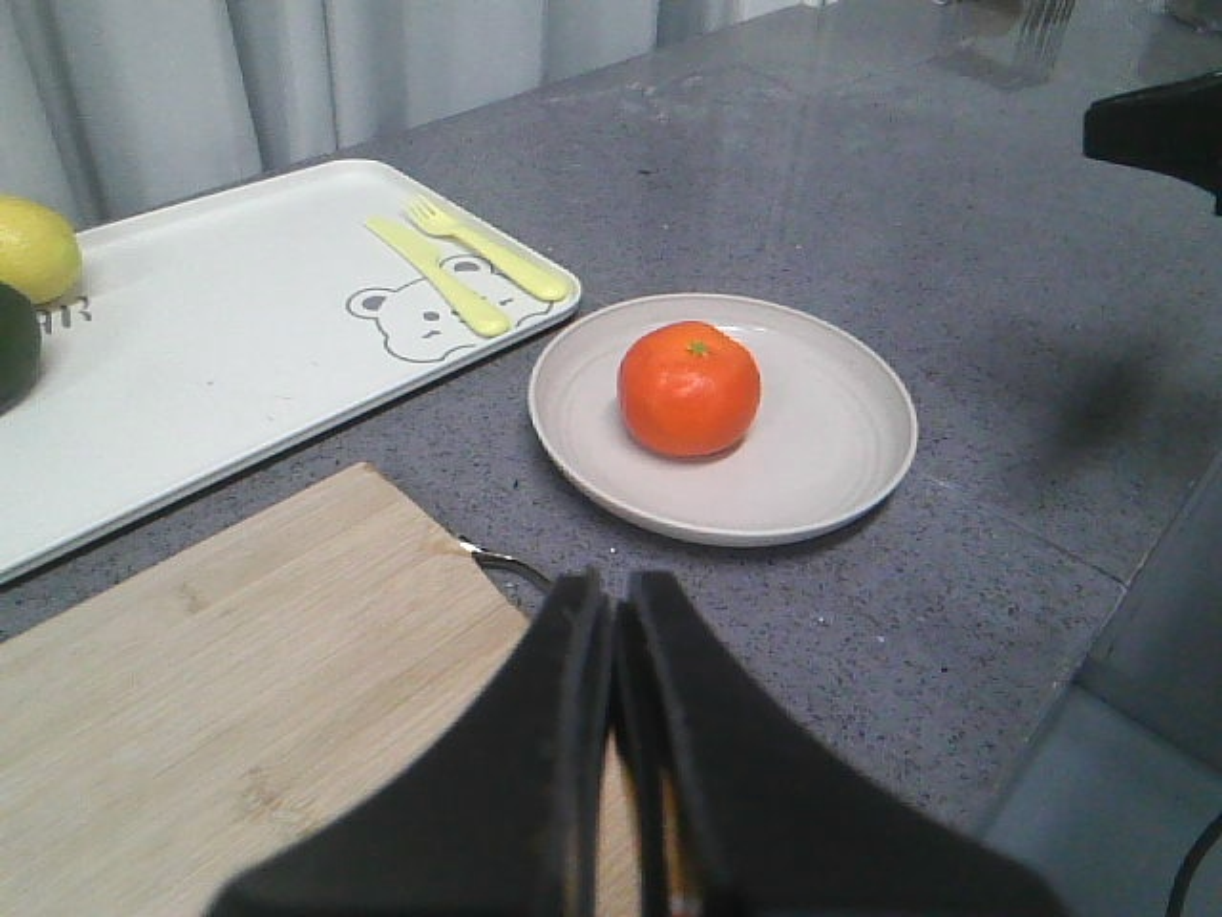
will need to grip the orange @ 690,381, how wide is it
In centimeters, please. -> About 7.1 centimeters.
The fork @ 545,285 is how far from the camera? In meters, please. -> About 0.593 meters.
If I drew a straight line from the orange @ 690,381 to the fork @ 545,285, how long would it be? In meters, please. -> About 0.179 meters.
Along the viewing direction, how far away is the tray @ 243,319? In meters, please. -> About 0.557 meters.
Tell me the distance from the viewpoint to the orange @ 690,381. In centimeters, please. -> About 44.7 centimeters.
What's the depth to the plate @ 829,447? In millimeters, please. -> About 492 millimeters.
